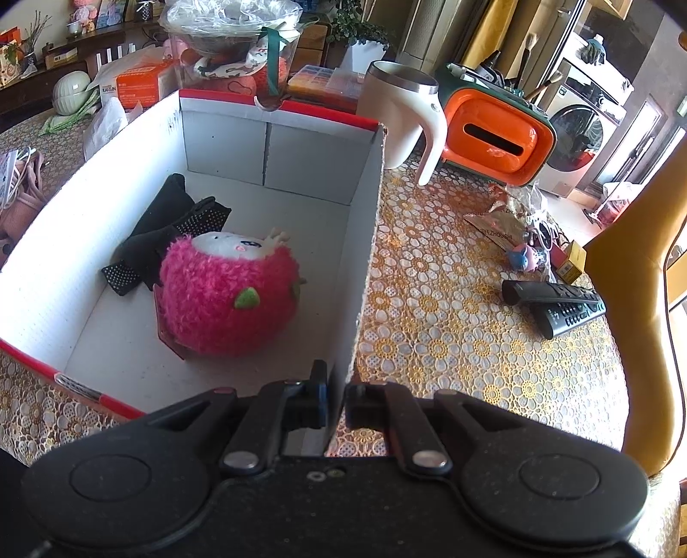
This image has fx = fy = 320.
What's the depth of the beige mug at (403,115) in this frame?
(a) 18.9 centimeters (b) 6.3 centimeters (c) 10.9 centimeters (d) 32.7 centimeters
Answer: (d)
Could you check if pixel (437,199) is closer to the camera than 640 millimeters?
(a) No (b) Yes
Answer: (b)
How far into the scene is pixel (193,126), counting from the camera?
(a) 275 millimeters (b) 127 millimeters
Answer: (a)
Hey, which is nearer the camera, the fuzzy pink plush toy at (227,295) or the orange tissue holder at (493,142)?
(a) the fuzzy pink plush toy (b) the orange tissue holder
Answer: (a)
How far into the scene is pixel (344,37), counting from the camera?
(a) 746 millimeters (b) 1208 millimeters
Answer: (b)
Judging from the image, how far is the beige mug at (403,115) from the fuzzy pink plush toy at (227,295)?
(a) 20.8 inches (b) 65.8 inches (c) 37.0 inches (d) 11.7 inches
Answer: (d)
